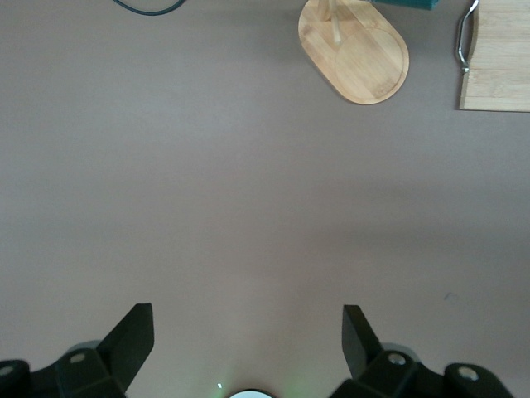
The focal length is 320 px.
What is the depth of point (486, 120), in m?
0.57
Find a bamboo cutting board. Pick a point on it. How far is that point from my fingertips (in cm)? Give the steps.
Where the fingertips would meet: at (247, 324), depth ≈ 16.4 cm
Bamboo cutting board: at (356, 49), depth ≈ 56.0 cm
Forward = object depth - fingertip depth = 56.0 - 16.4 = 39.6 cm
Right of the fingertips ≈ 16.6 cm
Down from the fingertips ≈ -33.1 cm
Total distance = √(forward² + right² + down²) = √(39.6² + 16.6² + (-33.1)²) = 54.2 cm
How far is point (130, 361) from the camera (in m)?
0.13
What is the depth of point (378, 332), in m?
0.66
